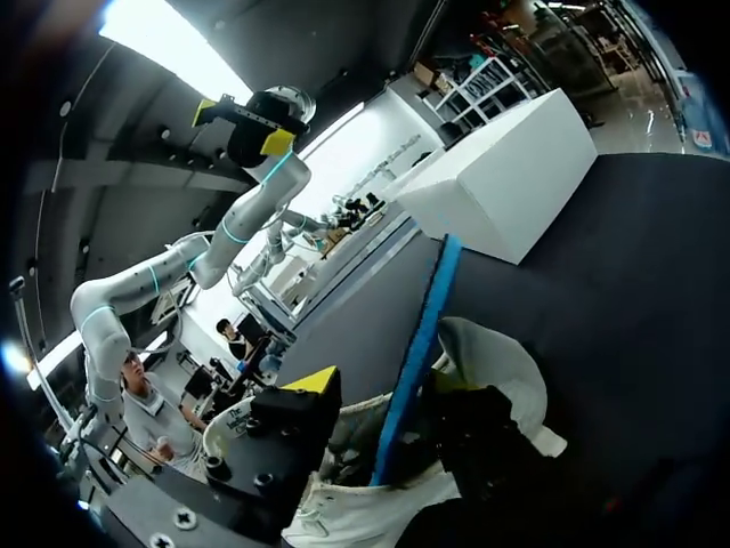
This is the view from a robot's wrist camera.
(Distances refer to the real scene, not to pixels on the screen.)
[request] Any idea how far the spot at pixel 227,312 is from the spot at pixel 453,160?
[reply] about 5.59 metres
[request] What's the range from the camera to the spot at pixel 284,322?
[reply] about 2.02 metres
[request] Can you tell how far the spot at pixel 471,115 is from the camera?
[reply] about 3.54 metres
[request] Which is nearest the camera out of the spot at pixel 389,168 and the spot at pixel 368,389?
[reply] the spot at pixel 368,389
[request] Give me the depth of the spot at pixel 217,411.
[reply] about 3.33 metres
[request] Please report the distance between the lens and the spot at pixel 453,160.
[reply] about 0.36 metres
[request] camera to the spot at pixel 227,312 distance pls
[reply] about 4.54 metres
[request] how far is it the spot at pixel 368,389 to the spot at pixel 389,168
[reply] about 4.24 metres
